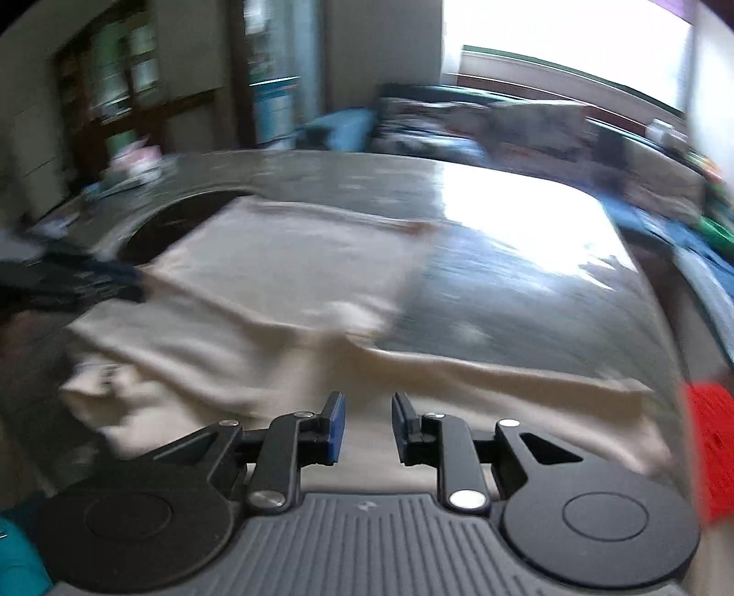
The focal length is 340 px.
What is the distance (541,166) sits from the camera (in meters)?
1.553

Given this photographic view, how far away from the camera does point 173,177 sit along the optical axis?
58.8 centimetres

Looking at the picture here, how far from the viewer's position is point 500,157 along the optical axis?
162.7 centimetres

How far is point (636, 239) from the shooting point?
1172 millimetres

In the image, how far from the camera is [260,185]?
0.504m

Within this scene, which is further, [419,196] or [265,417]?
[419,196]

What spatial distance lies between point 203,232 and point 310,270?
0.183 meters

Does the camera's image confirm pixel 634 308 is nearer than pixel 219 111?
Yes

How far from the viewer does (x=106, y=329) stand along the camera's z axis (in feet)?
0.798

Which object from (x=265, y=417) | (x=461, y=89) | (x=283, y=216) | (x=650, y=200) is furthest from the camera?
(x=461, y=89)

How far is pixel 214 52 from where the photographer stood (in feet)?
5.848

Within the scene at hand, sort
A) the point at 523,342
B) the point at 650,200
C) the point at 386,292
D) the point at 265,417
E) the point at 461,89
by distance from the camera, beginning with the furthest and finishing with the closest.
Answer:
1. the point at 461,89
2. the point at 650,200
3. the point at 386,292
4. the point at 523,342
5. the point at 265,417

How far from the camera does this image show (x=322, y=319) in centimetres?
26.1

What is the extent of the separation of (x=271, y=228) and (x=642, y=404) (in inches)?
16.58

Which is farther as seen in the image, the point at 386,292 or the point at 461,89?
the point at 461,89

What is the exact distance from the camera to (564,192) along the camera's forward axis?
0.514 metres

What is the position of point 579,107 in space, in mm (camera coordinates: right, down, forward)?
(1174, -1207, 1343)

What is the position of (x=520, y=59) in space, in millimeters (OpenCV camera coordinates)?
(1161, -2028, 1832)

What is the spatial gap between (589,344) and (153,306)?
396 mm

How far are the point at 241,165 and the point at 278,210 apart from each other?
27.4cm

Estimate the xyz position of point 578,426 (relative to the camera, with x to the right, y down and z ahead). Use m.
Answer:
(0.142, 0.071, 0.191)

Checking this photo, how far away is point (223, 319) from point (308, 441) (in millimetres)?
199

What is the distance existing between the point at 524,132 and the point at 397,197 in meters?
1.615
